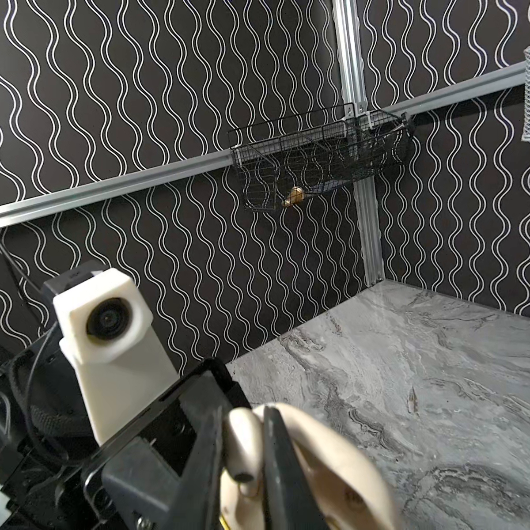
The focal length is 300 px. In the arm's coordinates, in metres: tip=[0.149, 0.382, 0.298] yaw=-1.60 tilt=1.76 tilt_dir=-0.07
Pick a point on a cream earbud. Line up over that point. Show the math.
Cream earbud: at (243, 452)
Where the gripper would land: (238, 426)
Offset right in the picture ≈ 0.001 m
Offset up in the picture ≈ -0.009 m
Picture right, in the arm's axes = (cos(yaw), sin(yaw)) = (cos(-1.60), sin(-1.60)) = (-0.029, -1.000)
Picture up, in the arm's axes = (-sin(yaw), cos(yaw)) = (1.000, -0.029)
Move = offset right × picture right + offset up × picture up = 0.001 × (-0.029, -1.000) + (-0.009) × (1.000, -0.029) = (-0.009, -0.001) m
Target = tip + move = (0.149, 0.382) + (-0.009, -0.001) = (0.140, 0.381) m
Distance to move = √((-0.009)² + (-0.001)²) = 0.009 m
Lined up before moving (within 0.02 m)? 0.009 < 0.02, so yes
